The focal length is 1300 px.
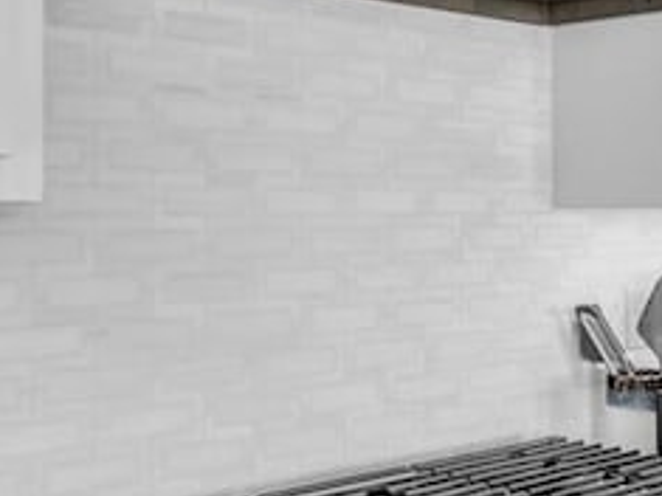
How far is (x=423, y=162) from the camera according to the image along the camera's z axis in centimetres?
211

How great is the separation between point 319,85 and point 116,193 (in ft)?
1.24

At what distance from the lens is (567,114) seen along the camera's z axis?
2.28 metres

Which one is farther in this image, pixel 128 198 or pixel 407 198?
pixel 407 198

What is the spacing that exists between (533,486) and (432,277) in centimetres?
46

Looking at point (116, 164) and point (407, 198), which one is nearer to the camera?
point (116, 164)

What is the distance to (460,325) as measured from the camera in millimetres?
2169

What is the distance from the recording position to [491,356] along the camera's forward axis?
221 cm

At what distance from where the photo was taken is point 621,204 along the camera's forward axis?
2.18 metres

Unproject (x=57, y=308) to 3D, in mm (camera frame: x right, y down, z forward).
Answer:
(-337, 78, 1704)

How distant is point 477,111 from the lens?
2.20 metres

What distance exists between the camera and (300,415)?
1940 mm

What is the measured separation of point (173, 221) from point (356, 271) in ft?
1.09

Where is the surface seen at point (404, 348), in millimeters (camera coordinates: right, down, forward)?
(117, 160, 2082)

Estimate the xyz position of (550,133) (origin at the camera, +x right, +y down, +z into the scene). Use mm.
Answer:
(392, -205, 2316)

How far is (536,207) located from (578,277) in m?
0.17

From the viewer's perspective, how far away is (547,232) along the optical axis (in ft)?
7.57

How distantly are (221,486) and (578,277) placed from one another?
84 cm

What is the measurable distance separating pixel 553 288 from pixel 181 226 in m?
0.78

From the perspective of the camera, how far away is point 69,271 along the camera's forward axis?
5.61ft
